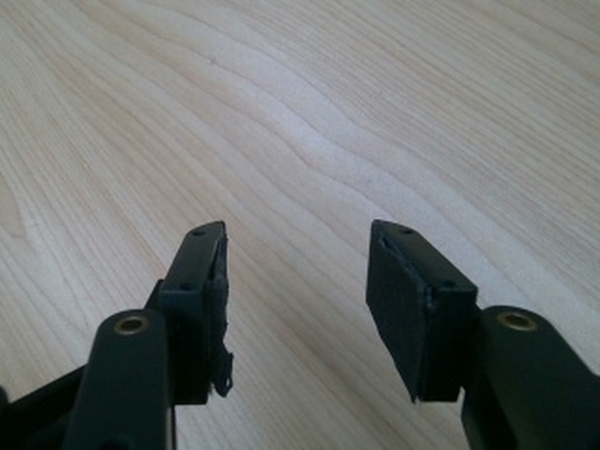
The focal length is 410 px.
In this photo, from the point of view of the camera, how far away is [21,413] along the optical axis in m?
0.057

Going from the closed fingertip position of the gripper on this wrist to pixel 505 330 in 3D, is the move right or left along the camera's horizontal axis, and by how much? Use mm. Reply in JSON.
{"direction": "right", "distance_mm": 35}

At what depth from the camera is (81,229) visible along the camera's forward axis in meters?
0.157

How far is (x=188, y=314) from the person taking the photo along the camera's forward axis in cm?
7.3

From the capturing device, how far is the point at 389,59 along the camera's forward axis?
0.184 metres

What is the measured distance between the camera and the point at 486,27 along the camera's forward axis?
7.42 inches

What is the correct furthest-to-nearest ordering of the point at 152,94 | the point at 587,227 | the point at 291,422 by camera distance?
the point at 152,94, the point at 587,227, the point at 291,422

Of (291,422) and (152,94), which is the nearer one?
(291,422)

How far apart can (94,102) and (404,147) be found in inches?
5.43

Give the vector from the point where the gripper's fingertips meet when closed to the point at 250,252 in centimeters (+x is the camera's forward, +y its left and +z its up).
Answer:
(4.2, 1.8, -0.2)

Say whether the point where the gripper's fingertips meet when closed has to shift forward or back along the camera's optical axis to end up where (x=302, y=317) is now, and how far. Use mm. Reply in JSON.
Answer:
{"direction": "forward", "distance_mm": 35}

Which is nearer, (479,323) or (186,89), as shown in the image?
(479,323)

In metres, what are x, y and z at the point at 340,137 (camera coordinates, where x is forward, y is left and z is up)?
(0.171, -0.016, 0.036)

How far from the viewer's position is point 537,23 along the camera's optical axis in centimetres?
18.9

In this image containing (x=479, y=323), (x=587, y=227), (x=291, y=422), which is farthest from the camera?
(x=587, y=227)

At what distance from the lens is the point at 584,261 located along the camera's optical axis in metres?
0.154

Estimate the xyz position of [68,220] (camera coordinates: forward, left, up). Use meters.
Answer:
(0.159, 0.095, 0.002)

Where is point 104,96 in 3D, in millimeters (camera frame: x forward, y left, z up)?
(178, 90, 59)

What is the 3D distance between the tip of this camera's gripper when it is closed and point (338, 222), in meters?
0.050

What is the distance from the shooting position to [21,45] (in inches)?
7.46

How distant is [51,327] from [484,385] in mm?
146

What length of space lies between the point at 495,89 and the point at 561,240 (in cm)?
6.8

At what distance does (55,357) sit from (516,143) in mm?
196

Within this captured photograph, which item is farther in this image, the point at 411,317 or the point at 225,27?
the point at 225,27

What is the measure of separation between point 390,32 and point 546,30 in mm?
66

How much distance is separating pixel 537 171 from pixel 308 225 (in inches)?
3.59

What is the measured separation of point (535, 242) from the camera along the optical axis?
6.17 inches
